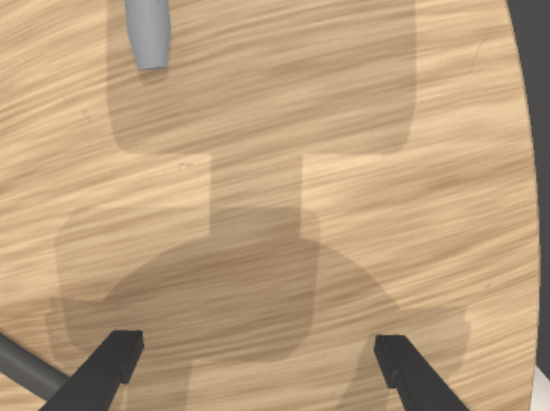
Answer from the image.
Work out how far the plug at (5, 354) is from the camera's viewpoint. Tell me briefly. Maybe 8.9 centimeters.
Find the left/right offset of the plug at (5, 354) relative to the tips of the gripper. Tell me briefly. 6.4 centimeters left, roughly.
